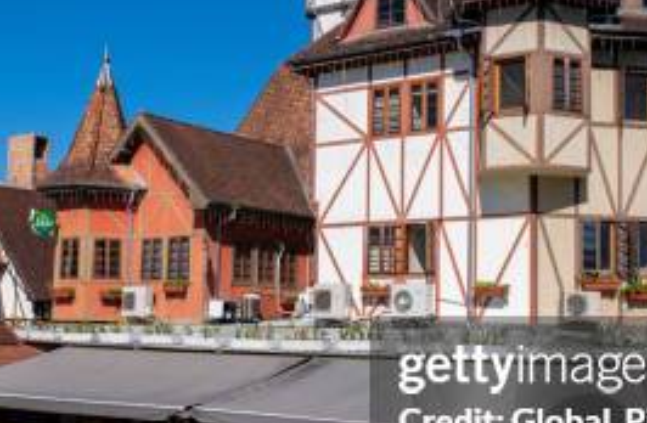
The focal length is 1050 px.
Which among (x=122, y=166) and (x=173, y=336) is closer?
(x=173, y=336)

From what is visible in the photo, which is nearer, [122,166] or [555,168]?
[555,168]

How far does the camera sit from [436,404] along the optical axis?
13.7 m

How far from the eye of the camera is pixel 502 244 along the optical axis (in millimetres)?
23128

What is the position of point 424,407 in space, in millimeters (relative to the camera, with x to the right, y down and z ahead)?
(1285, 2517, 13634)

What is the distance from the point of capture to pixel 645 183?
2313cm

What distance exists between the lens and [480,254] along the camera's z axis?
23418mm

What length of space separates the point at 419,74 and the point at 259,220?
546 cm

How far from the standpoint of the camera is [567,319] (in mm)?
19551

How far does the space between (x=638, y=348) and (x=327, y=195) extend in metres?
12.2

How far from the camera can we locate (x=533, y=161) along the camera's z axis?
22.1 meters

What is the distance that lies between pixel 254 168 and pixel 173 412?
14.0 meters

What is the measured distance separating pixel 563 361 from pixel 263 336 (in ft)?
18.5

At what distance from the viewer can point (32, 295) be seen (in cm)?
4018

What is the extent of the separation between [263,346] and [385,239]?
766 cm

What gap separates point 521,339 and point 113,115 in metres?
17.0

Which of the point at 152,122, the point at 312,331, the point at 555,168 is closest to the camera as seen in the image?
the point at 312,331

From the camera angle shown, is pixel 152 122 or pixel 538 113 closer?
pixel 538 113

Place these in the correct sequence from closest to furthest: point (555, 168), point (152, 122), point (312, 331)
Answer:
point (312, 331), point (555, 168), point (152, 122)

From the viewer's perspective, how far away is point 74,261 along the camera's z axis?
2805cm

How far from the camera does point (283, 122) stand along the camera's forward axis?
31818 millimetres

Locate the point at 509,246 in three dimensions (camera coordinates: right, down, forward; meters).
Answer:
(3.97, 0.76, 23.03)

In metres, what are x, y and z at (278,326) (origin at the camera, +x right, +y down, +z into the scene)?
(-0.79, 2.01, 18.27)
